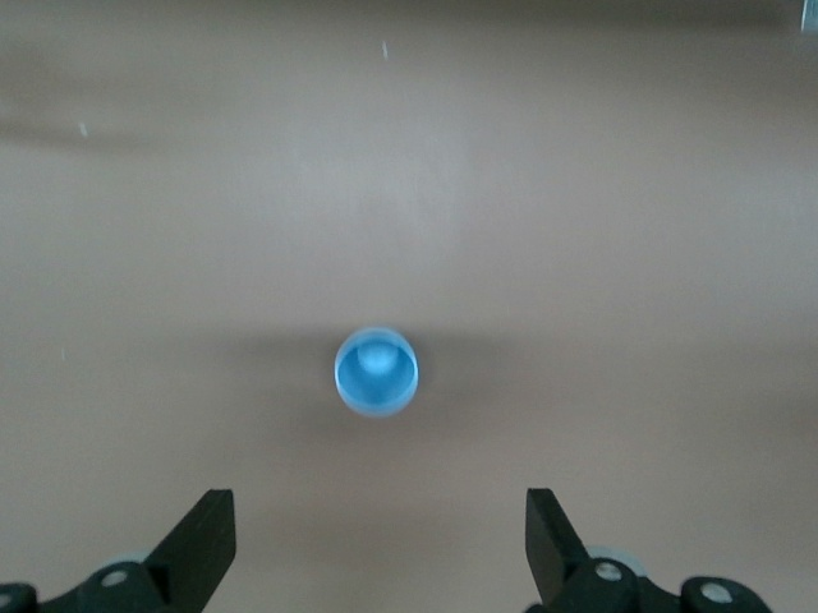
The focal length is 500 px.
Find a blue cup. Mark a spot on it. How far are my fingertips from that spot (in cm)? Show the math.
Where the fingertips would meet: pixel (381, 499), depth ≈ 16.4 cm
Blue cup: pixel (376, 363), depth ≈ 54.7 cm
Forward = object depth - fingertip depth = 54.7 - 16.4 = 38.3 cm
Right of the fingertips ≈ -3.0 cm
Down from the fingertips ≈ -0.6 cm
Total distance = sqrt(forward^2 + right^2 + down^2) = sqrt(38.3^2 + (-3.0)^2 + (-0.6)^2) = 38.4 cm
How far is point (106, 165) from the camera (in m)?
0.52
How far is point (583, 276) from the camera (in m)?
0.57
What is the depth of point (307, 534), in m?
0.60
